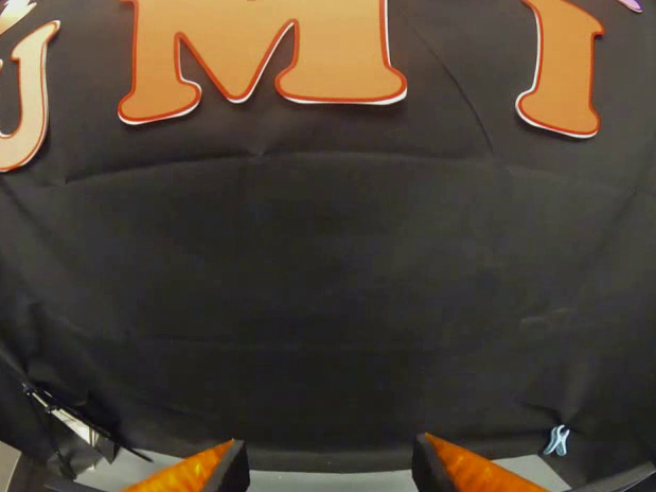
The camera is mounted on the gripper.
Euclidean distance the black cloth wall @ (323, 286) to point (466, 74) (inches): 17.2
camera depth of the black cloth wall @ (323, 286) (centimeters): 53.6
